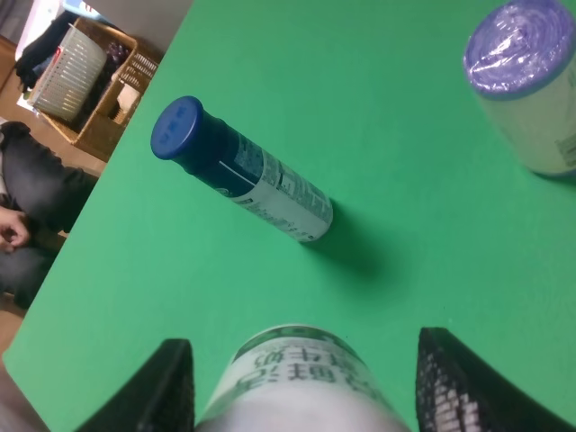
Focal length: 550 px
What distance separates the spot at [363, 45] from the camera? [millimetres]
Roughly 589 mm from the viewpoint.
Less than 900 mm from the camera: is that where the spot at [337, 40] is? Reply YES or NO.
YES
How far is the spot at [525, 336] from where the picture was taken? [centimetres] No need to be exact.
About 38 cm from the camera.
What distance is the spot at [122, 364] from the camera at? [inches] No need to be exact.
Estimated at 24 in.
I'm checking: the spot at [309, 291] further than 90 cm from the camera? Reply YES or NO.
NO
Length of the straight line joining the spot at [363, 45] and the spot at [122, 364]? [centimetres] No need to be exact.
My estimate is 44 cm.
